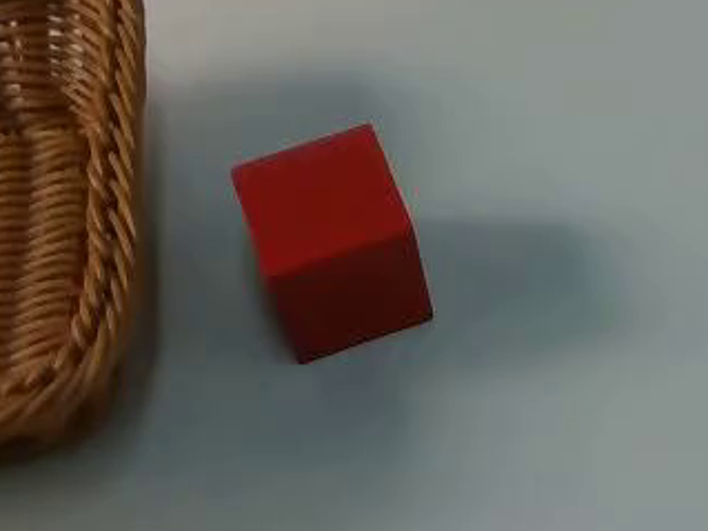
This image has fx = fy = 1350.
**Along the viewing direction, how far away is the spot at pixel 103,514 (meters)?**
It's roughly 0.435 m from the lens.

**Is the spot at pixel 345,432 or is the spot at pixel 653,21 the farther one from the camera?**
I'd go with the spot at pixel 653,21.

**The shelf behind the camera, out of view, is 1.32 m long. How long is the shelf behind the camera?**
1.32 m

**Tell me how far into the scene the red cube at pixel 331,241 sits, measured from the camera. (Unit: meters)**
I'd say 0.423 m.

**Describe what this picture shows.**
A red block sits on a pale grey surface, with part of a brown wicker basket at the left edge.

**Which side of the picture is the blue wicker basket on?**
Left side, but it's brown, not blue.

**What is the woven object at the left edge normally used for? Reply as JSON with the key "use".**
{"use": "holding or carrying items"}

**Where along the depth axis is the spot at pixel 327,292, counting from the camera (meters)?**
Maybe 0.432 m.

